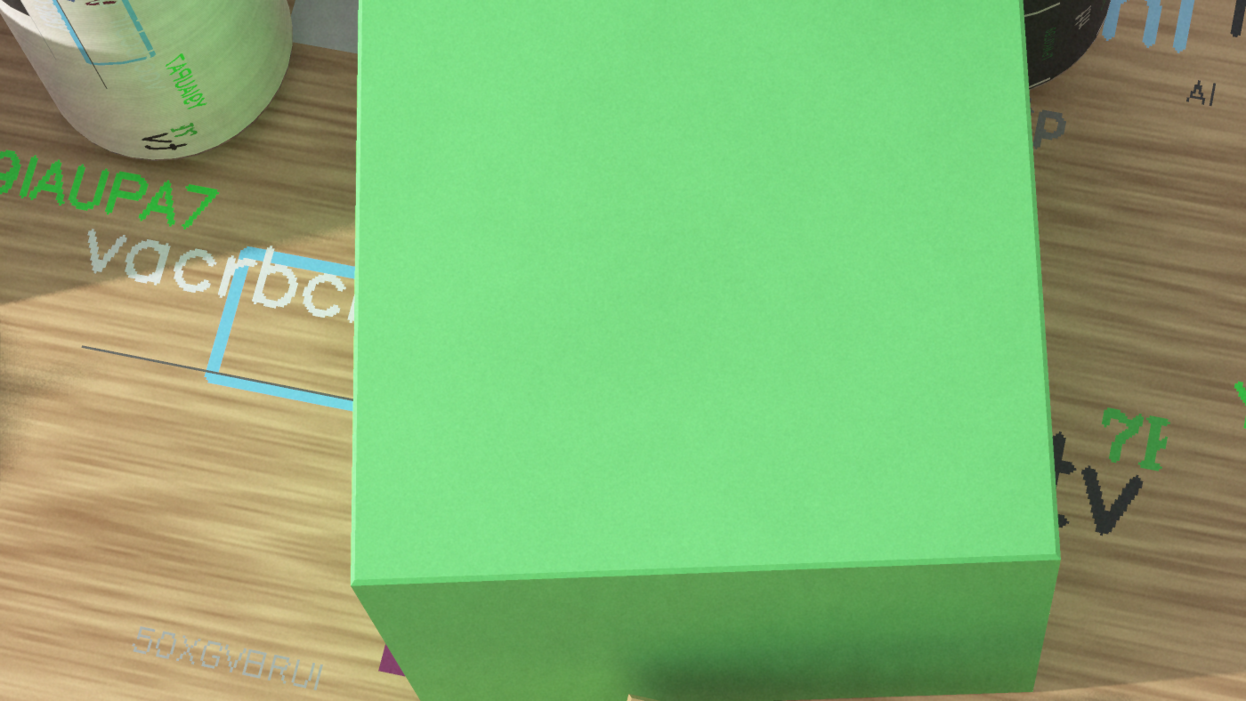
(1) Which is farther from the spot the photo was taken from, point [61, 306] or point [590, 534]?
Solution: point [61, 306]
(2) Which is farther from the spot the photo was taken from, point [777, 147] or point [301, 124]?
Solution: point [301, 124]
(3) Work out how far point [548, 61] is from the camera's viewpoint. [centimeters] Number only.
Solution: 53.6
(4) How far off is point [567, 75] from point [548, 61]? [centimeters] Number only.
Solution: 0.4
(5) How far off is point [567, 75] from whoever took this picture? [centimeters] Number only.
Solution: 53.4
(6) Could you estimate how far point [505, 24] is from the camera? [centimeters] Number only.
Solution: 53.9
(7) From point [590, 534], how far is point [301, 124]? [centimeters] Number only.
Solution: 16.7
